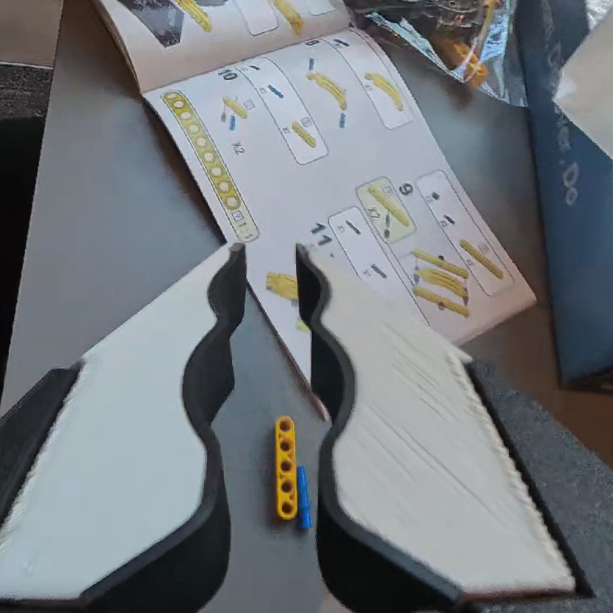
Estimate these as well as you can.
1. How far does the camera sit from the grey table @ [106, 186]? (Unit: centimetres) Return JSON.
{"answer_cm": 27.3}
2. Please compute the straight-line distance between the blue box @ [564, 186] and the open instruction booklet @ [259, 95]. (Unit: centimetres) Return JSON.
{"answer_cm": 15.7}
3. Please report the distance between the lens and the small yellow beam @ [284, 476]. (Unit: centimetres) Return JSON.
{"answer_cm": 23.8}
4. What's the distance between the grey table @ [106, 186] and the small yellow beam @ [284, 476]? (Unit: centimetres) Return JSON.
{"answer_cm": 15.5}
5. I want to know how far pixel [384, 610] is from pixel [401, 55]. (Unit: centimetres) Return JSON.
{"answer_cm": 32.3}
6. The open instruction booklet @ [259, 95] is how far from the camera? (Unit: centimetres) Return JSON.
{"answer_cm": 29.5}
